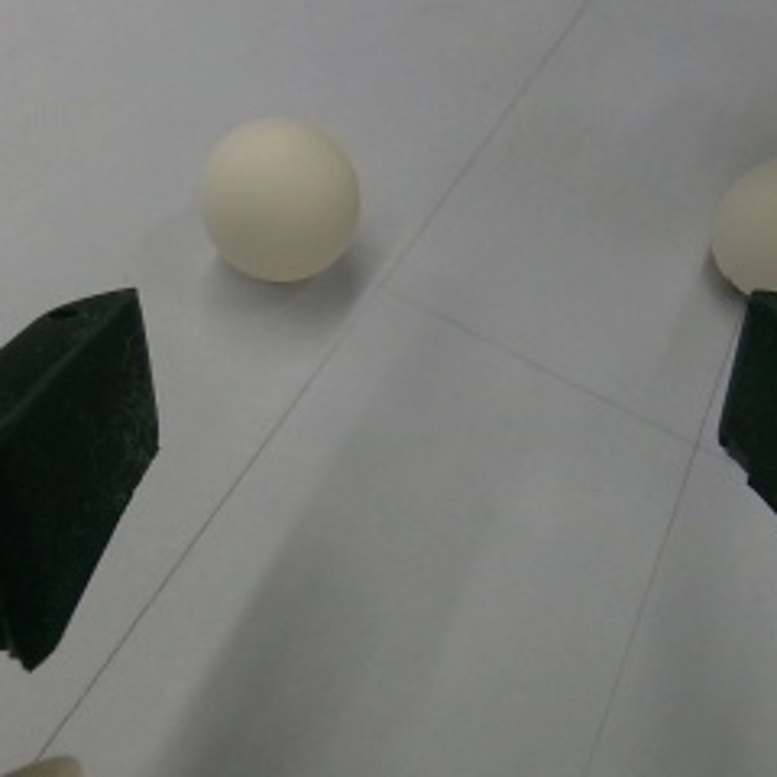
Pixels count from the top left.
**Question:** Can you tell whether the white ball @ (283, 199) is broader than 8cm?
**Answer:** no

